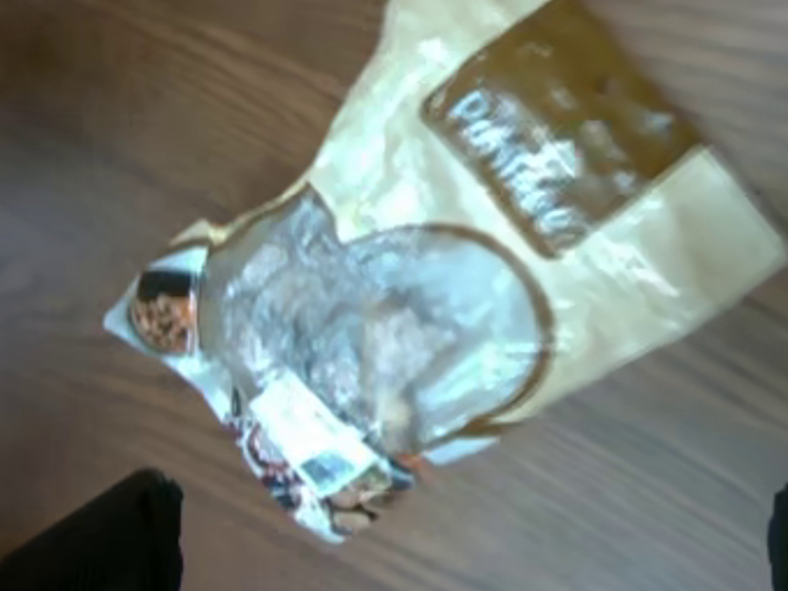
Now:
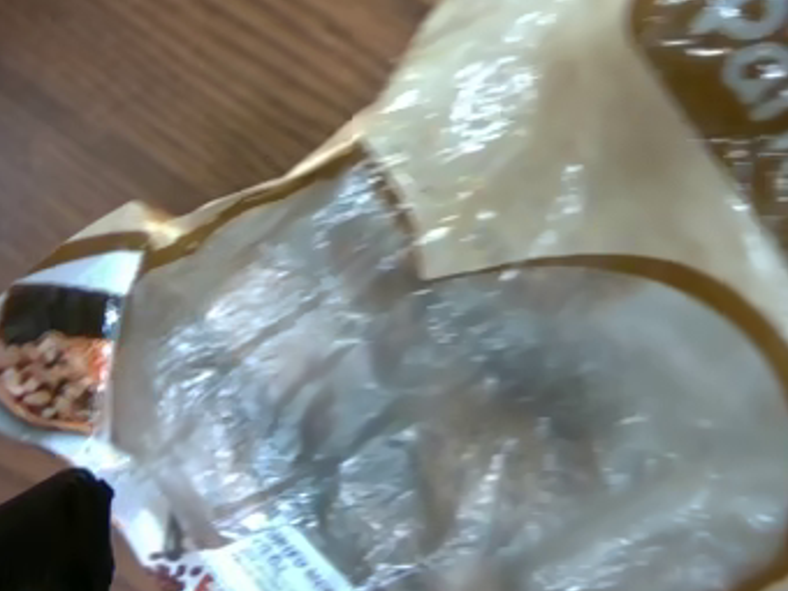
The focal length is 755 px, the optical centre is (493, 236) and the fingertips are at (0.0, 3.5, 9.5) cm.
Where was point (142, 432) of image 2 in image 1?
[216, 335]
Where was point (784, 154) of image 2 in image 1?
[497, 169]
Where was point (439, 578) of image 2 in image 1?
[371, 400]
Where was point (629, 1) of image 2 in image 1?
[419, 106]
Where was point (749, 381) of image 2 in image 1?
[504, 279]
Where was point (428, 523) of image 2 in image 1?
[361, 370]
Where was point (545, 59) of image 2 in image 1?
[386, 134]
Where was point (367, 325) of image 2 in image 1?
[318, 268]
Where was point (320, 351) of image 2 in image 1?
[298, 283]
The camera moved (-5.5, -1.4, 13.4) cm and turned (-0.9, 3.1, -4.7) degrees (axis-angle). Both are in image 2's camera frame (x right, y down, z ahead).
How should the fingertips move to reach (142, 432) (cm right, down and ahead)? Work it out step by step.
In image 1: (216, 335)
Lens distortion: small
Without the rotation = (216, 335) rotated by (0.9, -3.1, 4.7) degrees = (162, 300)
Disparity in y = 300 - 432 = -132 px
Pixels from centre = 300 - 236 = 64 px
Depth = (focal length * move down - pixels from centre * move ahead) / disparity = (755 * (-1.4) - 64 * 13.4) / (-132) = (-1057 - 857.6) / (-132) = -1914.6 / (-132) = 14.5 cm
Right of the camera = (x - centre x) * depth / focal length = (142 - 493) * 14.5 / 755 = -6.7 cm
Down from the camera = (y - centre y) * depth / focal length = (432 - 236) * 14.5 / 755 = 3.8 cm
Offset = (right, down, depth) - fingertips = (-6.7, 3.8, 14.5) - (0.0, 3.5, 9.5) = (-6.7, 0.3, 5.0) cm
Between the fingers? no
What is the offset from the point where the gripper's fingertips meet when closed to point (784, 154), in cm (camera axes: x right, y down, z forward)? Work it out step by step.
In image 1: (497, 169)
Lens distortion: small
Without the rotation = (497, 169) rotated by (0.9, -3.1, 4.7) degrees = (462, 156)
Disparity in x = 462 - 784 = -322 px
Pixels from centre = 462 - 493 = -31 px
Depth = (focal length * move right - pixels from centre * move ahead) / disparity = (755 * (-5.5) - (-31) * 13.4) / (-322) = (-4152.5 - (-415.4)) / (-322) = -3737.1 / (-322) = 11.6 cm
Right of the camera = (x - centre x) * depth / focal length = (784 - 493) * 11.6 / 755 = 4.5 cm
Down from the camera = (y - centre y) * depth / focal length = (154 - 236) * 11.6 / 755 = -1.3 cm
Offset = (right, down, depth) - fingertips = (4.5, -1.3, 11.6) - (0.0, 3.5, 9.5) = (4.5, -4.8, 2.1) cm
Between the fingers? no
